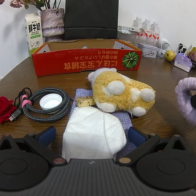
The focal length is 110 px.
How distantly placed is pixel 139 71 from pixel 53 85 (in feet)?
0.891

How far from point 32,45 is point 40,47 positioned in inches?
6.27

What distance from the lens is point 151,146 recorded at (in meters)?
0.073

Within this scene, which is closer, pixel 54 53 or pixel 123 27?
pixel 54 53

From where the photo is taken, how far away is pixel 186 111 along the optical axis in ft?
0.433

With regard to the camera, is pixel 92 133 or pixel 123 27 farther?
pixel 123 27

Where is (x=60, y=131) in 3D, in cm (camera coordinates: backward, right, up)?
(-15.2, -5.4, -4.9)

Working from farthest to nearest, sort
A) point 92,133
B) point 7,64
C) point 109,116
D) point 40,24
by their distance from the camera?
point 7,64 > point 40,24 > point 109,116 > point 92,133

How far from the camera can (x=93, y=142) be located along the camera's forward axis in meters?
0.121

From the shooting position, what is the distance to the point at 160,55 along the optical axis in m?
0.613

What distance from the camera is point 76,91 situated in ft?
0.715

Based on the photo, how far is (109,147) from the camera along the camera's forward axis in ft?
0.376

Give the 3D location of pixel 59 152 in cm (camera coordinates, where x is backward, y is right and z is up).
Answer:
(-12.5, -4.8, -6.9)

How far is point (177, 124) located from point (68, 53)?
11.70 inches

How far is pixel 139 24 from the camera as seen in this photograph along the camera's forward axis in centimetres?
53.0

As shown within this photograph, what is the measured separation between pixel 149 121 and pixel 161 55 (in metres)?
0.623

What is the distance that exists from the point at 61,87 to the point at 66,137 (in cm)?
14.9

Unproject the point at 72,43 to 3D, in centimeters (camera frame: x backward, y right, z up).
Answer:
(-45.5, -11.2, 24.3)

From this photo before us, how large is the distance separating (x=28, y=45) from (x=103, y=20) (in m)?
0.383

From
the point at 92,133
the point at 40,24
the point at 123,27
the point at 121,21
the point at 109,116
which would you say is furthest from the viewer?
the point at 121,21

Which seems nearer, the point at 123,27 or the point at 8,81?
the point at 8,81

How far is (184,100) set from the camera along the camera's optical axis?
138 millimetres

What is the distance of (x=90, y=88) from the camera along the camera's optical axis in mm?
250
